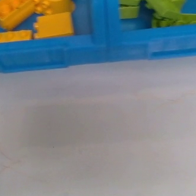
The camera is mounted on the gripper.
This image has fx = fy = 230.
Q1. How far ahead of the fingertips is the blue bin at pixel 97,51, measured along the gripper's pointing direction in metres? Number only.
A1. 0.140

Q2. Is my end effector aligned on the blue bin at pixel 97,51 inside 0.03 meters?
A2. Yes

